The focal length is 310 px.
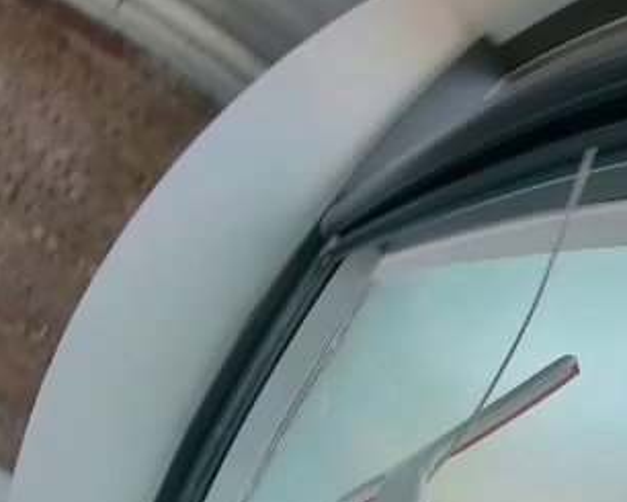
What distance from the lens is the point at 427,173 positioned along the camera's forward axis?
10.23 inches

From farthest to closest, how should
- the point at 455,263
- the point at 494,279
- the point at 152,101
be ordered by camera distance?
the point at 152,101, the point at 455,263, the point at 494,279

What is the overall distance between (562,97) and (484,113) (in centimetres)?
6.1

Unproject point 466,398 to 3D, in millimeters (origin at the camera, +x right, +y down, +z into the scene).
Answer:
(107, 100, 181)

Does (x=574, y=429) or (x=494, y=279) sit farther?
(x=494, y=279)

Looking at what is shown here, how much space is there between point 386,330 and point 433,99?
560mm

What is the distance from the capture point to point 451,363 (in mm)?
220

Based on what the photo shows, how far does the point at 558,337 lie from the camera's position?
0.150 m

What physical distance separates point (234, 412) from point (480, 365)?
1.176 feet

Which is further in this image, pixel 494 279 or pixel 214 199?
pixel 214 199

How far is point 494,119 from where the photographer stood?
189 millimetres

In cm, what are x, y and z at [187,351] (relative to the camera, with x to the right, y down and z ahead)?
(-21.1, 15.2, 48.5)

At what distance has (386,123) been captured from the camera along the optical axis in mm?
657

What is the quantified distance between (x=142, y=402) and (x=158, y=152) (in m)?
1.465

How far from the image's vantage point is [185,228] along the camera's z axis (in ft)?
1.706

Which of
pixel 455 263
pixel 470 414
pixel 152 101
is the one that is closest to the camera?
pixel 470 414

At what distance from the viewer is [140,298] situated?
481 millimetres

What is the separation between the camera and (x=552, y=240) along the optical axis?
0.209m

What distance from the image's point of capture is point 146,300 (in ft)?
1.585

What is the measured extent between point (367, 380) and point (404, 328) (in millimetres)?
70

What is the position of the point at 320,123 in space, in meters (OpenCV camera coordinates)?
(0.008, -0.244, 0.615)

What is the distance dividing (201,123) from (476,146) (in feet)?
5.690
